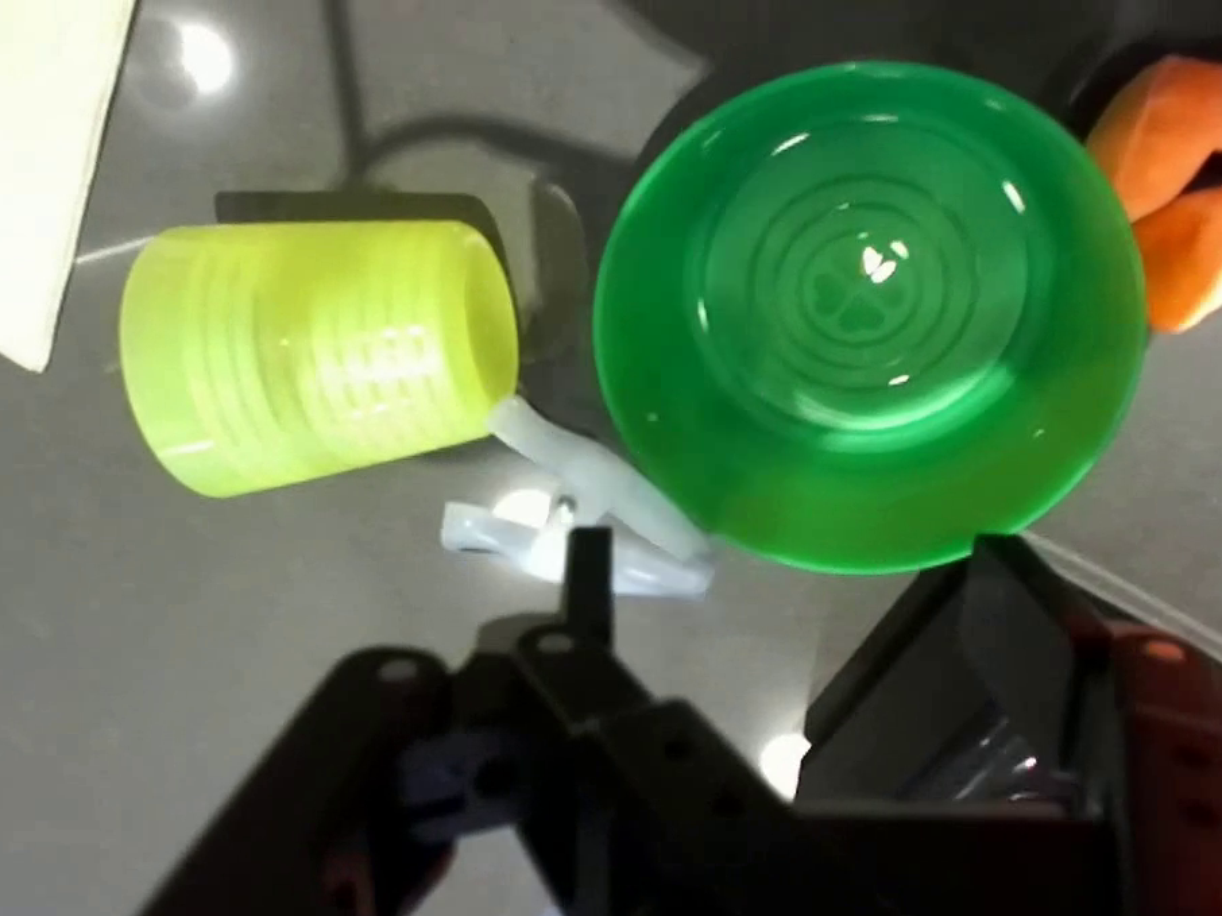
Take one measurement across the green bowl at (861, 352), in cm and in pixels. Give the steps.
Physical size ≈ 12.3 cm
Edge pixels: (619, 431), (1117, 203)
Size in the image = √((1117 − 619)² + (431 − 203)²) = 548 px
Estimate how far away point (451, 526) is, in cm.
34.1
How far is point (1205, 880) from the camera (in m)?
0.077
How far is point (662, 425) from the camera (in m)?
0.265
